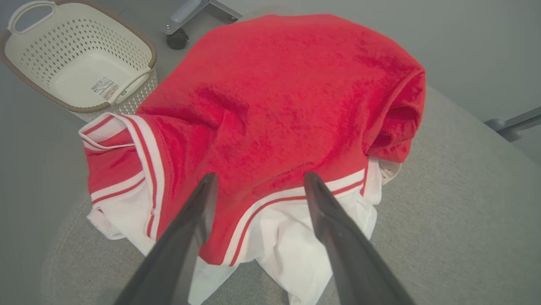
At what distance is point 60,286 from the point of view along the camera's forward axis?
0.539ft

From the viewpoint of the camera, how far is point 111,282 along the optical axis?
16.4cm

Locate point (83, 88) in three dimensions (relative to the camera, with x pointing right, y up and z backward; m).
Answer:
(-0.513, 0.176, -0.579)

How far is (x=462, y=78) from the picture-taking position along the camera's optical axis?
1.819 ft

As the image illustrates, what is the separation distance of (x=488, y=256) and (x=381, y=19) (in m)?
0.532

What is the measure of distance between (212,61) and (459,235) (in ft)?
1.018

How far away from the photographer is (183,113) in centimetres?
16.6

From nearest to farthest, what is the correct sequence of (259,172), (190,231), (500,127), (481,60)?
1. (190,231)
2. (259,172)
3. (481,60)
4. (500,127)

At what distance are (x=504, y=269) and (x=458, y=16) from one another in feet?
1.645

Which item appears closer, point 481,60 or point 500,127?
point 481,60

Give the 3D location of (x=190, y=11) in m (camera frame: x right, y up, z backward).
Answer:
(-0.242, 0.424, -0.662)

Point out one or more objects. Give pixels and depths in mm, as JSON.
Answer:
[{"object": "cream perforated laundry basket", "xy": [45, 52], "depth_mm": 513}, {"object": "jersey", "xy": [269, 104], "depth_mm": 149}, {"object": "caster wheel", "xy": [177, 39], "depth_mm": 669}]

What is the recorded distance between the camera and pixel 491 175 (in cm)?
29.1

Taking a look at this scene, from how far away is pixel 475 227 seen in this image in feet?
0.809

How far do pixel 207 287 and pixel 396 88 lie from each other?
21.4 centimetres

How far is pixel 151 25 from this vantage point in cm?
71.9

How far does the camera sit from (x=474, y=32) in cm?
47.1

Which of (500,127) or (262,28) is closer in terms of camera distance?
(262,28)
